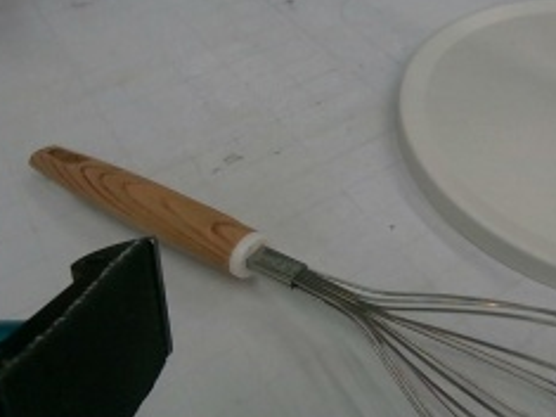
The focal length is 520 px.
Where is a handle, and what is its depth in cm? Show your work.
Pixel: (152, 207)
Edge pixels: (135, 226), (155, 183)
Size in pixels = √((155 - 135)² + (226 - 183)²) = 47 px
Actual size ≈ 1.8 cm
Depth = focal length · actual size / size in pixels = 520 · 1.8 / 47 = 19.9 cm
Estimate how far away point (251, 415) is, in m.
0.164
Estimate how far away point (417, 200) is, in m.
0.220
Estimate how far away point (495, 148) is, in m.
0.218
